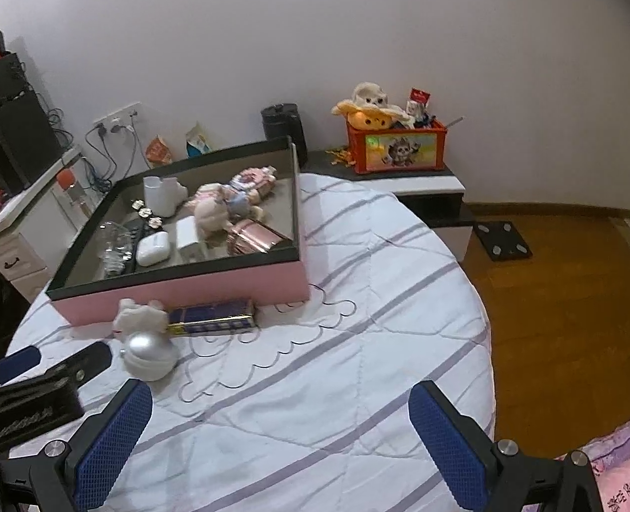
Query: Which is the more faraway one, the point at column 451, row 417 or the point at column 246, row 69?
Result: the point at column 246, row 69
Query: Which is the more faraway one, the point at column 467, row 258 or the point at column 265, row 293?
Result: the point at column 467, row 258
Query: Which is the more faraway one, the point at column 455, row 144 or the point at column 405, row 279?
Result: the point at column 455, row 144
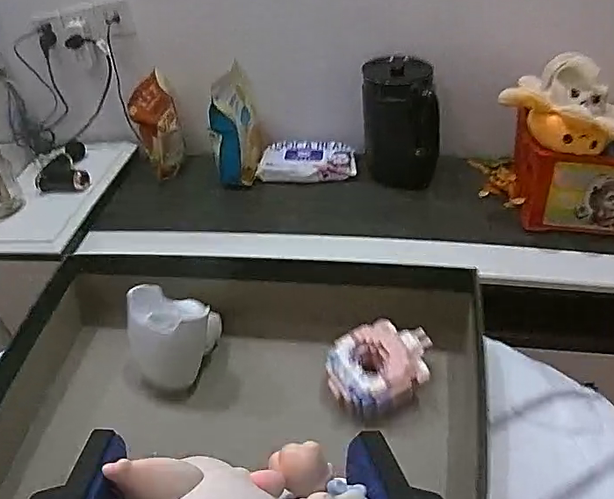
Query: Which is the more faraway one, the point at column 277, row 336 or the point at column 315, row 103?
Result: the point at column 315, row 103
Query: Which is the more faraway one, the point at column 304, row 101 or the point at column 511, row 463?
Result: the point at column 304, row 101
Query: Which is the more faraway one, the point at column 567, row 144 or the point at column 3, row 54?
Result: the point at column 3, row 54
